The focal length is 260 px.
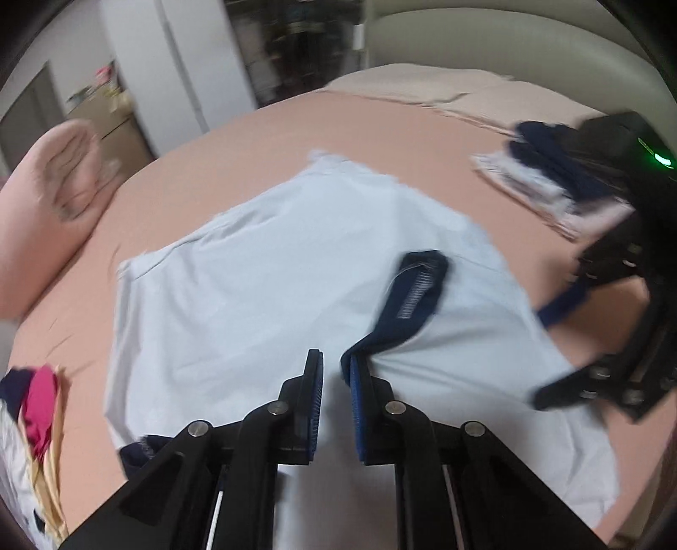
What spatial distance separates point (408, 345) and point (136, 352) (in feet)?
0.868

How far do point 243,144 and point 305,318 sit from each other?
536mm

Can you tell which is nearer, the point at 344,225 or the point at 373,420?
the point at 373,420

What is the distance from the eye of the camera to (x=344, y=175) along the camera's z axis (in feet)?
1.062

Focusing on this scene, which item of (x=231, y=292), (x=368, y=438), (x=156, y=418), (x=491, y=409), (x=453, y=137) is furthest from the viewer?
(x=453, y=137)

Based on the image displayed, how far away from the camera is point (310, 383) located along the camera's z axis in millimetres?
94

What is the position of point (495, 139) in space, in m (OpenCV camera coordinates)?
(0.298, -0.284, 0.360)

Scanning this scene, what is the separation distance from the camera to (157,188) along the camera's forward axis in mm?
517

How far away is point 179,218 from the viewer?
364mm

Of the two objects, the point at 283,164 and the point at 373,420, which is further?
the point at 283,164

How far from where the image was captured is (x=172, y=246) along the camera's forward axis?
1.022 ft

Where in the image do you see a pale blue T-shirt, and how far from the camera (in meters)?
[262,305], 0.217 meters

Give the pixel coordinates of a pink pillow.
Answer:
[55, 203]

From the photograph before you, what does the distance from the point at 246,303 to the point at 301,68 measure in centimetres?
193.9

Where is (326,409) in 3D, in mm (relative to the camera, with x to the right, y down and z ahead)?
(-5, 68, 140)

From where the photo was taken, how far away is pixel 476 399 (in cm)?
12.5

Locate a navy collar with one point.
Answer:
[416, 291]

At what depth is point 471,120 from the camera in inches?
16.96

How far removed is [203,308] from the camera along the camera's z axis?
229mm

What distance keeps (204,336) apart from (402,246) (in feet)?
0.630
